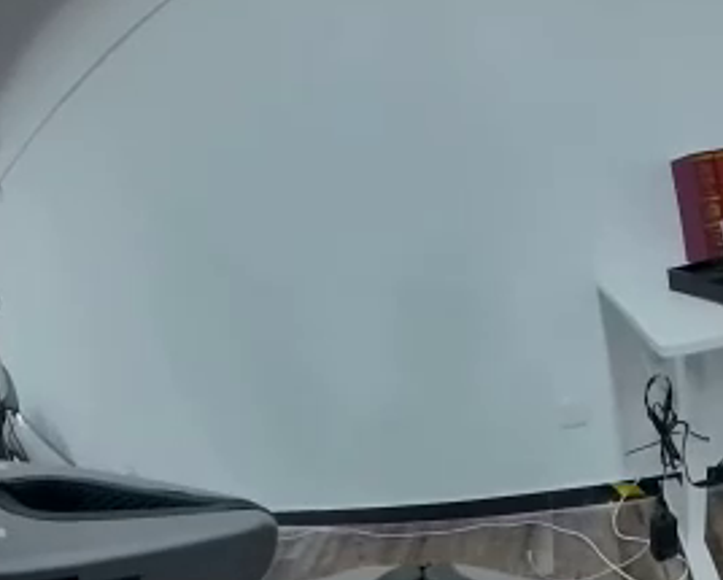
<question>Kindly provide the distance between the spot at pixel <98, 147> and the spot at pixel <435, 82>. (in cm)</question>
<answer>about 135.1 centimetres</answer>
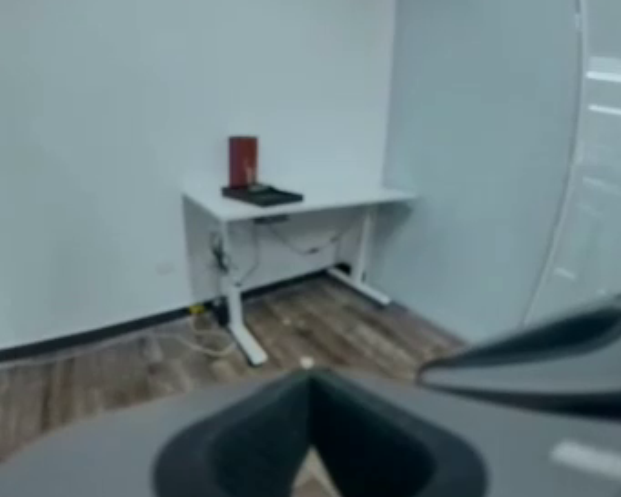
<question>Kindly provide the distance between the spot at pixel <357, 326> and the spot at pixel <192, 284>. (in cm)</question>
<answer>about 99.1 centimetres</answer>
